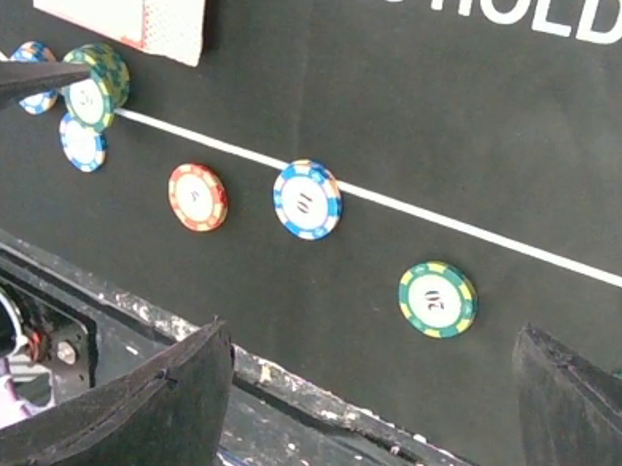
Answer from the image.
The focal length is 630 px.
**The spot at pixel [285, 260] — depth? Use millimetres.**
366 mm

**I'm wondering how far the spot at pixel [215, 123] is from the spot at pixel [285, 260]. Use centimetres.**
8.7 cm

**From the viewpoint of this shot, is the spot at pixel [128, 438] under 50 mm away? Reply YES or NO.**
NO

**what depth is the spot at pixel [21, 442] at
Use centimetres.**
8.0 cm

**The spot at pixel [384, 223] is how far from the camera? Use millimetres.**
320 mm

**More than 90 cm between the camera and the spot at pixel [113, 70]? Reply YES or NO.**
NO

